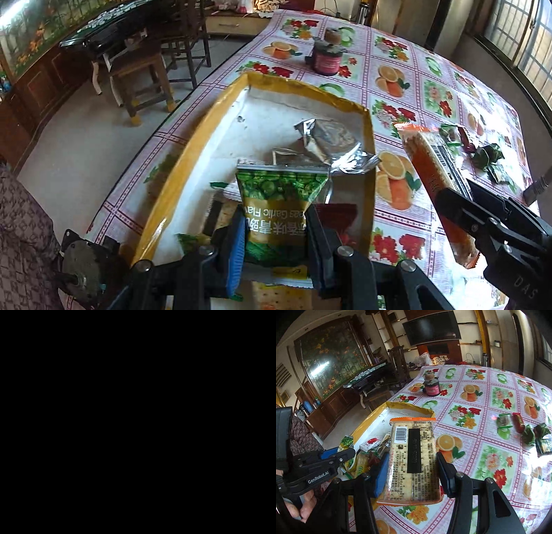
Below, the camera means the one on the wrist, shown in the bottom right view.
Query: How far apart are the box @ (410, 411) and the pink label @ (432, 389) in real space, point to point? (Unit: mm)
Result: 122 millimetres
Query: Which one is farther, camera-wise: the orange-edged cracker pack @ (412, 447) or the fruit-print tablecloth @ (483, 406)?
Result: the fruit-print tablecloth
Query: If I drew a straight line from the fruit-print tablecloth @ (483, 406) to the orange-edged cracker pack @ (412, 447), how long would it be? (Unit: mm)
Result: 281 millimetres
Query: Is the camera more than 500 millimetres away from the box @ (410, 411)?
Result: no
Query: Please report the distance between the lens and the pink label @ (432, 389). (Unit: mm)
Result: 361 millimetres
